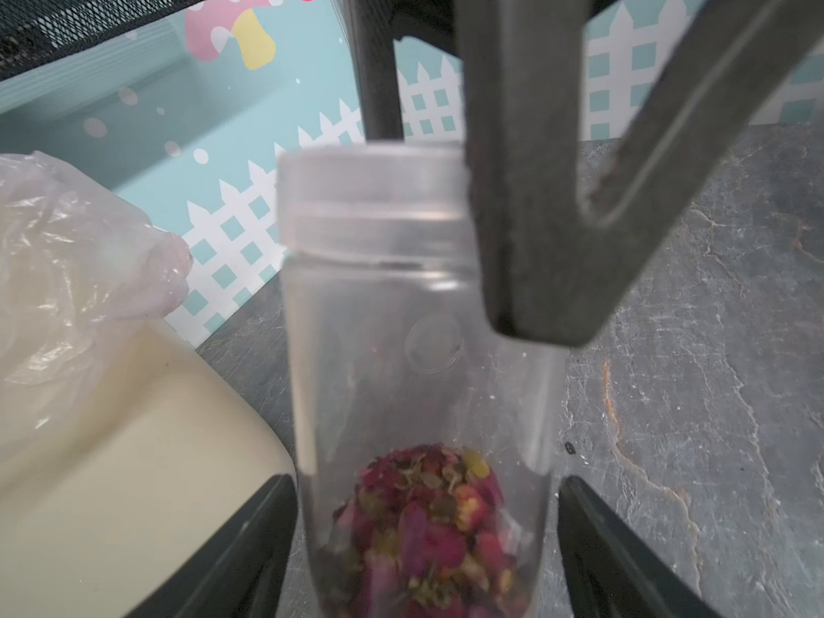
in-hand camera vertical offset from the tool axis to the jar @ 427,400: 44 mm up
camera depth of the jar @ 427,400: 64 mm
